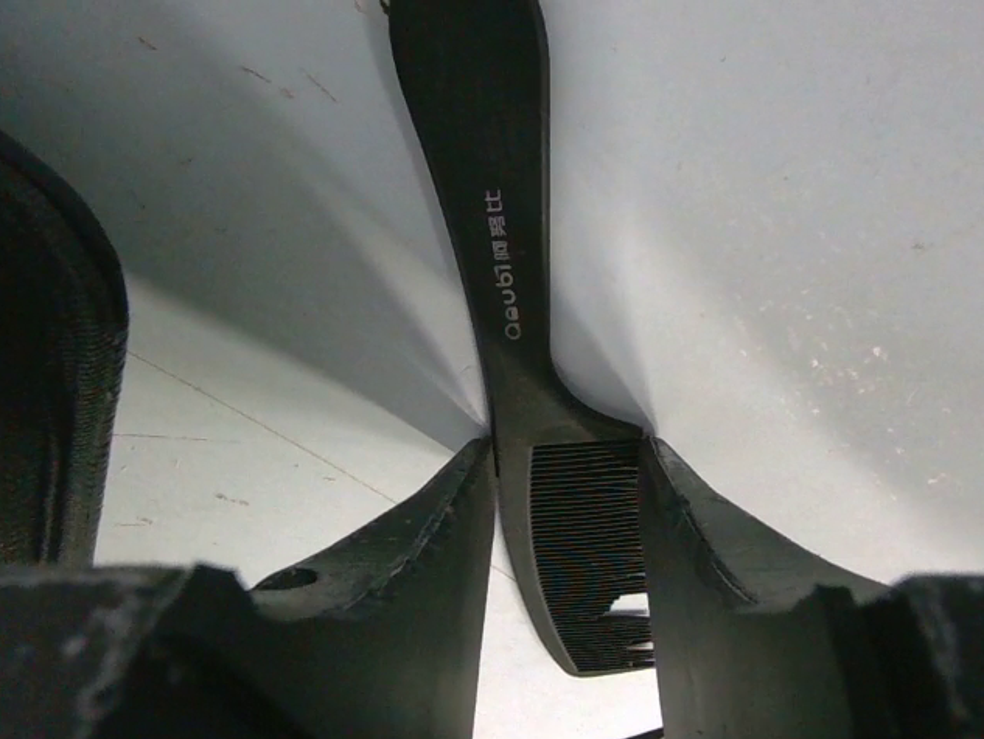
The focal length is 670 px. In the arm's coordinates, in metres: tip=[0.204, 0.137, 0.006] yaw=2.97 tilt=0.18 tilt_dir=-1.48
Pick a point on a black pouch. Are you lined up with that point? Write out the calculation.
Black pouch: pixel (17, 315)
Where the gripper would land: (567, 453)
Offset right in the picture ~ -0.059 m
Offset up in the picture ~ 0.067 m
Picture right, in the arm's axes = (cos(yaw), sin(yaw)) = (cos(2.97), sin(2.97)) = (-0.985, 0.171)
Picture up, in the arm's axes = (-sin(yaw), cos(yaw)) = (-0.171, -0.985)
Move = offset right * picture right + offset up * picture up = -0.059 * (-0.985, 0.171) + 0.067 * (-0.171, -0.985) = (0.047, -0.076) m
Target = tip + move = (0.204, 0.137) + (0.047, -0.076) = (0.251, 0.061) m
Distance to move = sqrt(0.047**2 + (-0.076)**2) = 0.089 m
Lined up (within 0.02 m)? 0.089 >= 0.02, so no
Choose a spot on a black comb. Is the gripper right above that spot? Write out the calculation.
Black comb: pixel (465, 42)
Where the gripper would land: (567, 453)
Offset right in the picture ~ -0.013 m
Offset up in the picture ~ 0.085 m
Picture right, in the arm's axes = (cos(yaw), sin(yaw)) = (cos(2.97), sin(2.97)) = (-0.985, 0.171)
Picture up, in the arm's axes = (-sin(yaw), cos(yaw)) = (-0.171, -0.985)
Move = offset right * picture right + offset up * picture up = -0.013 * (-0.985, 0.171) + 0.085 * (-0.171, -0.985) = (-0.002, -0.086) m
Target = tip + move = (0.204, 0.137) + (-0.002, -0.086) = (0.202, 0.051) m
Distance to move = sqrt((-0.002)**2 + (-0.086)**2) = 0.086 m
Lined up (within 0.02 m)? 0.086 >= 0.02, so no
